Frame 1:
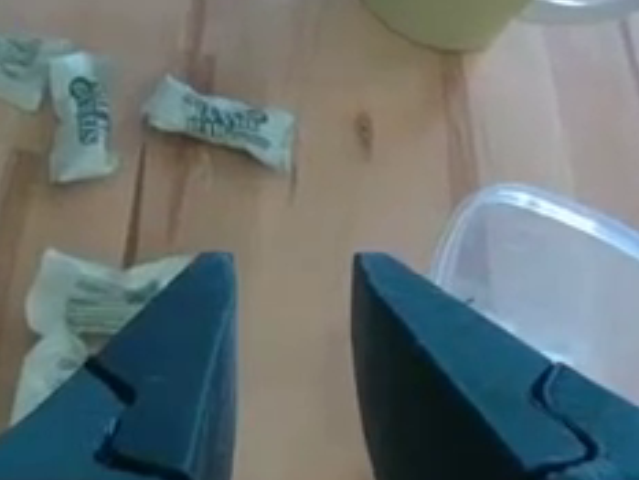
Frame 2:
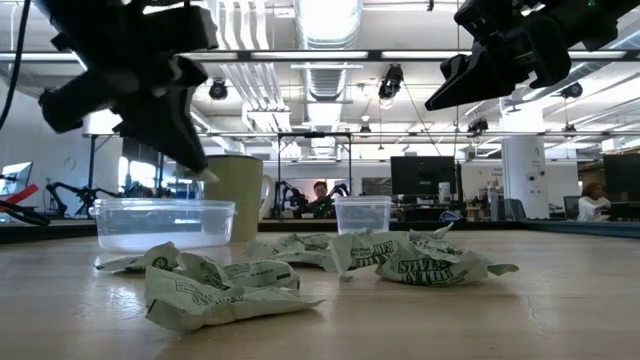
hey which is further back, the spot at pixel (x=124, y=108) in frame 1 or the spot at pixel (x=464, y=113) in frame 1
The spot at pixel (x=464, y=113) in frame 1

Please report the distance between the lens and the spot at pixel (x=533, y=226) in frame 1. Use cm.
28.7 centimetres

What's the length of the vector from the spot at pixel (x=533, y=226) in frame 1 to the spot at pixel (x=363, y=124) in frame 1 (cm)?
9.0 centimetres

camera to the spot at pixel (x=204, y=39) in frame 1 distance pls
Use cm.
34.4 centimetres

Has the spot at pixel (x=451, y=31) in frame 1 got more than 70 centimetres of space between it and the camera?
No

